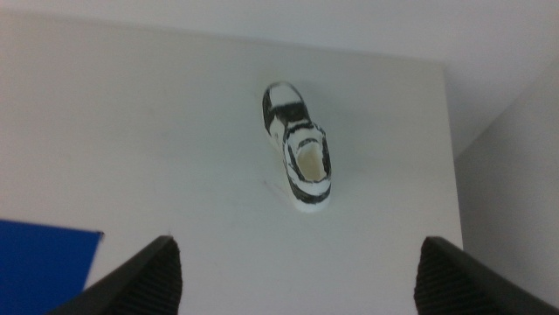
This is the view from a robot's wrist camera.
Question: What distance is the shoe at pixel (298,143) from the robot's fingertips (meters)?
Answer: 0.296

